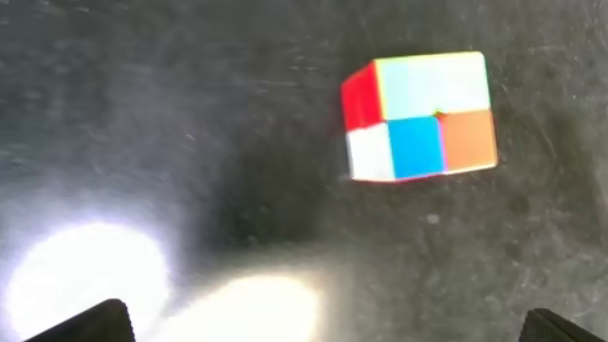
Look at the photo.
Question: Out of the puzzle cube at (x=420, y=116) and the point at (x=256, y=171), which is closer in?
Answer: The puzzle cube at (x=420, y=116).

Question: Does the gap between the lens and the point at (x=119, y=28) exceed 30 cm? (Y/N)
Answer: N.

Question: What's the z-distance of the point at (x=227, y=276) from the camera?
Answer: Roughly 19.6 cm.

Question: Guess how far the point at (x=73, y=65) is from the lens.
Answer: Roughly 18.9 cm.

